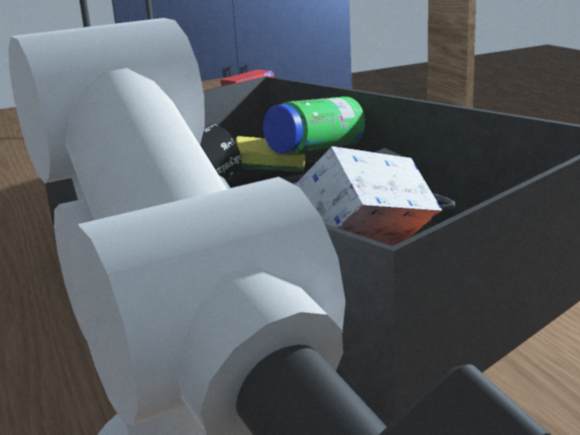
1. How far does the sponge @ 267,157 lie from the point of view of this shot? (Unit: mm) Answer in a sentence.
Relative to the camera, the sponge @ 267,157 sits at a depth of 1008 millimetres.
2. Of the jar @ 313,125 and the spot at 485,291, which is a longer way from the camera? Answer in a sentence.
Between the jar @ 313,125 and the spot at 485,291, the object deeper in the scene is the jar @ 313,125.
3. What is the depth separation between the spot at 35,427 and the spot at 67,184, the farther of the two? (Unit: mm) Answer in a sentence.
Measured from the camera, the spot at 67,184 sits behind the spot at 35,427 by 287 millimetres.
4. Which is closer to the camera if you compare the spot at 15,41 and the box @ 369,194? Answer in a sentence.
Of the spot at 15,41 and the box @ 369,194, the one in front from the camera's view is the spot at 15,41.
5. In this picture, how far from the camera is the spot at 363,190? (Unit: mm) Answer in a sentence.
Measured from the camera, the spot at 363,190 is 728 millimetres away.
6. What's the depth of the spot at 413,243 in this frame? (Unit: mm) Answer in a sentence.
The spot at 413,243 has a depth from the camera of 585 millimetres.
